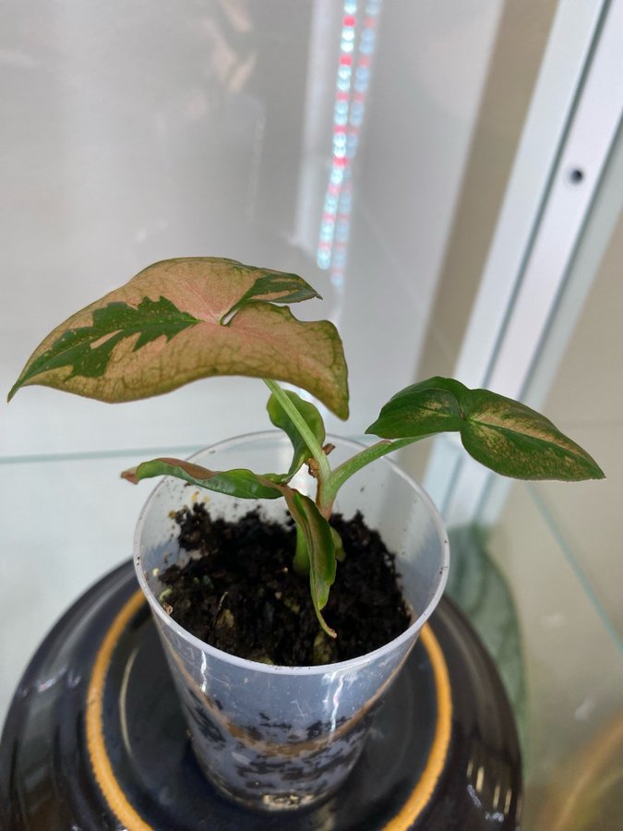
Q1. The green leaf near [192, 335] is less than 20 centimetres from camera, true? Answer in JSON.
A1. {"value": true}

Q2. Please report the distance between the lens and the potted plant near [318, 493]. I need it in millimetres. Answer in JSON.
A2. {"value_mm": 205}

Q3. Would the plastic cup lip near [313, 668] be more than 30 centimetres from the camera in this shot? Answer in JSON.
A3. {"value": false}

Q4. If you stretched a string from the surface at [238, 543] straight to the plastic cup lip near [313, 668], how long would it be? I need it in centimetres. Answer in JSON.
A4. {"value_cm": 6.0}

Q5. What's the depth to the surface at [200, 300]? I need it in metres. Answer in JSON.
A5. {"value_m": 0.182}

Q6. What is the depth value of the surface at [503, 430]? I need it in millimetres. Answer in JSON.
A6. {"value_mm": 185}

